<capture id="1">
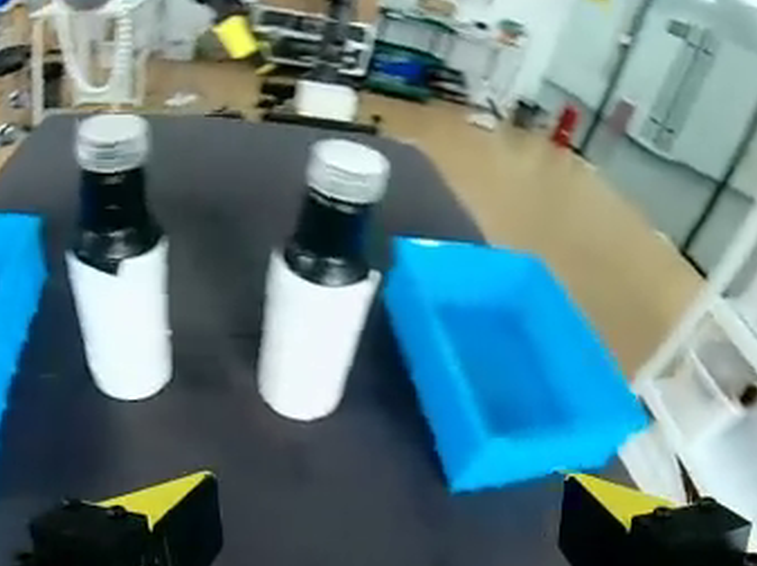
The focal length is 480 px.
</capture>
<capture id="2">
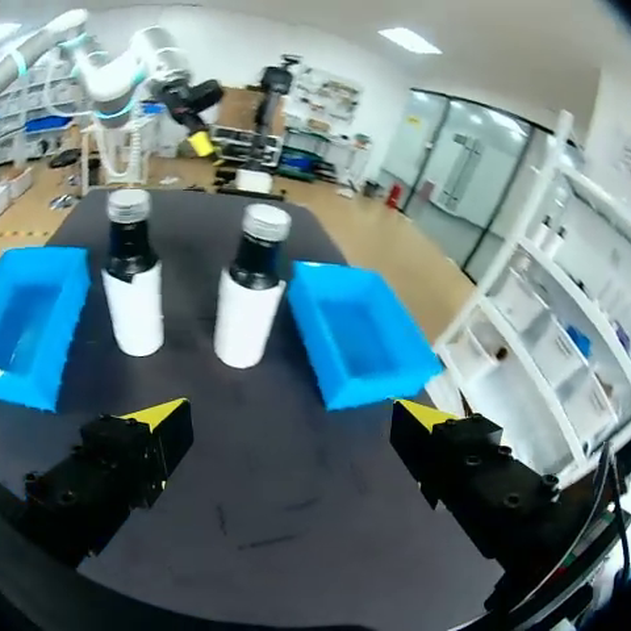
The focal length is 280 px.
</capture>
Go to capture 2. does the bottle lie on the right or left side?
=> Left
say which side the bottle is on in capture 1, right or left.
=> Left
